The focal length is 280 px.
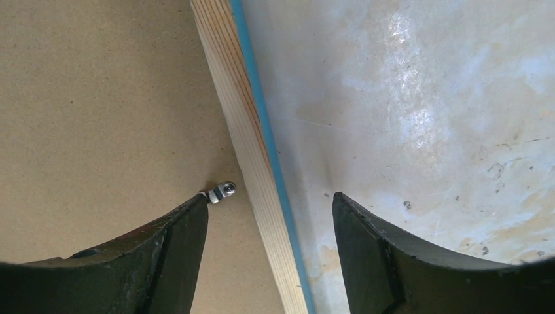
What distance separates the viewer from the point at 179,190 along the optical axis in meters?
0.164

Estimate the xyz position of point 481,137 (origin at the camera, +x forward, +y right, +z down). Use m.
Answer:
(0.135, 0.098, -0.010)

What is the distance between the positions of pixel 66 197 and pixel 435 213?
219 millimetres

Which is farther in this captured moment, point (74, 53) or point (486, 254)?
point (486, 254)

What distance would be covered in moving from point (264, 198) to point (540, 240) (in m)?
0.156

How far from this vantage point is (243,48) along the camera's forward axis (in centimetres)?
12.2

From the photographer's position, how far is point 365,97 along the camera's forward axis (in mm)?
133

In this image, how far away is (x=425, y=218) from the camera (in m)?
0.158

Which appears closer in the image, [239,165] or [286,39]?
[286,39]

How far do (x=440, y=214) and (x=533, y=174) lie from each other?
47 millimetres

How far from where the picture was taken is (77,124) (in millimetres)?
152

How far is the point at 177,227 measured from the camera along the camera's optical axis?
0.100m

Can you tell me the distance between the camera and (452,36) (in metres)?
0.118

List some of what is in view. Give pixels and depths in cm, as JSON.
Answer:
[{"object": "small metal clip", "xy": [222, 191], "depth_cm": 16.1}]

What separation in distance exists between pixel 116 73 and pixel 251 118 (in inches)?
2.80

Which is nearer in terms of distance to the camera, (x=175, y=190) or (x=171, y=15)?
(x=171, y=15)

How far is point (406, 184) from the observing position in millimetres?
150

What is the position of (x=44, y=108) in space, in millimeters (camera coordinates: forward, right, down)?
(150, -125, -27)
